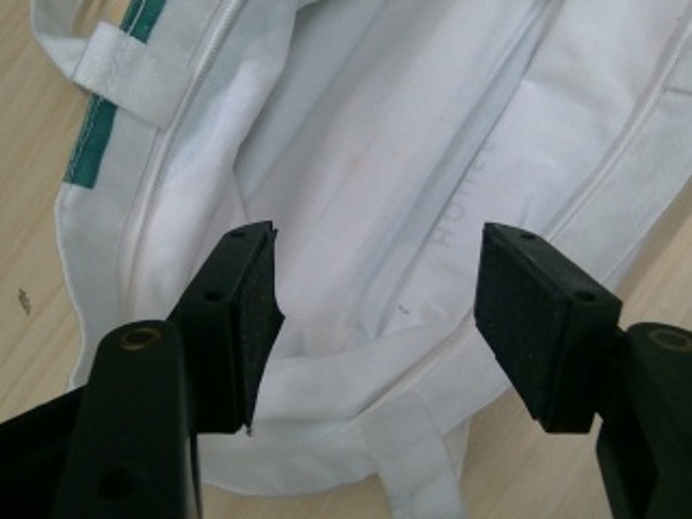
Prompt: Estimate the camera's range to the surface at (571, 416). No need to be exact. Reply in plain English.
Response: The camera sees the surface at (571, 416) at a depth of 82 mm.

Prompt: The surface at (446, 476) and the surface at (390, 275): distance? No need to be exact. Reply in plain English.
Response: Between the surface at (446, 476) and the surface at (390, 275), the distance is 85 mm.

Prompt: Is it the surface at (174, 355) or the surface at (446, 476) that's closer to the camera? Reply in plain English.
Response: Measured from the camera, the closer of the surface at (174, 355) and the surface at (446, 476) is the surface at (174, 355).

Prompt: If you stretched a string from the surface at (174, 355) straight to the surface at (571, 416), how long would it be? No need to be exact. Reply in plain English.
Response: The 3D distance between the surface at (174, 355) and the surface at (571, 416) comes to 68 mm.

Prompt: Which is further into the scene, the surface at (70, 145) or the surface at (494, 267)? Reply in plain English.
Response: Of the surface at (70, 145) and the surface at (494, 267), the one farther from the camera is the surface at (70, 145).

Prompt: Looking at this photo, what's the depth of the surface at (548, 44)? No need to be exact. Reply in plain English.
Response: From the look of it, the surface at (548, 44) is 200 mm from the camera.

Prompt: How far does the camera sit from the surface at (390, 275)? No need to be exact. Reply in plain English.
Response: From where the picture was taken, the surface at (390, 275) is about 209 mm away.

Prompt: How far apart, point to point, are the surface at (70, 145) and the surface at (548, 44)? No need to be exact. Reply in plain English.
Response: The vector from the surface at (70, 145) to the surface at (548, 44) has a length of 257 mm.

